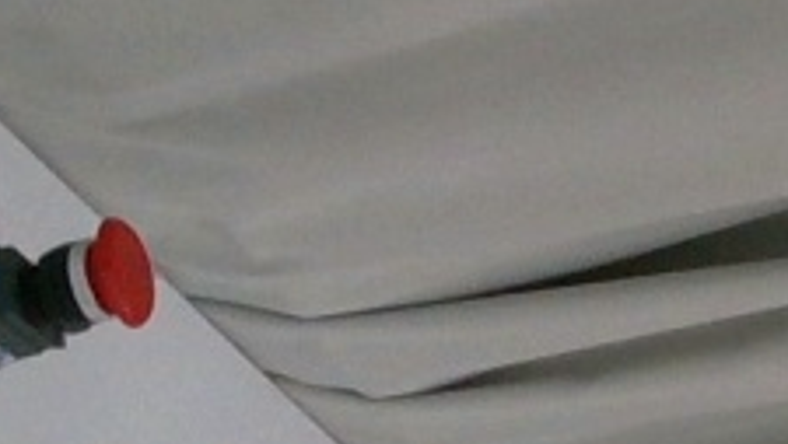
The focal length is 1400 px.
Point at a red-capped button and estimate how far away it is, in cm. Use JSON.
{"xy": [120, 270], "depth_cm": 45.8}
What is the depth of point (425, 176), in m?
0.604
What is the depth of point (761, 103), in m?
0.575
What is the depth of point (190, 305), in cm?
71.0
